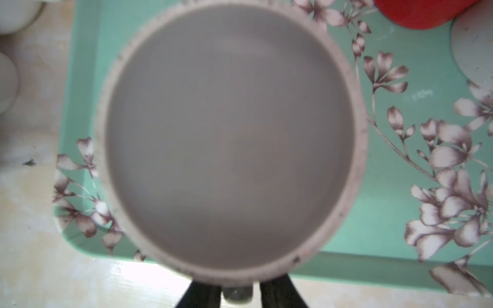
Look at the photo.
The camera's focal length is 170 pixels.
How should the TCP move vertically in its camera image, up or down, to point straight at the red mug?
Answer: up
How much lateral travel brings the tool tip in line with the red mug in inches? A rough figure will do. Spell it out.
Answer: right by six inches
The teal flowered tray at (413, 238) sideways from the fingers: how far in inches? A rough figure will do. Spell it out.
Answer: right by six inches
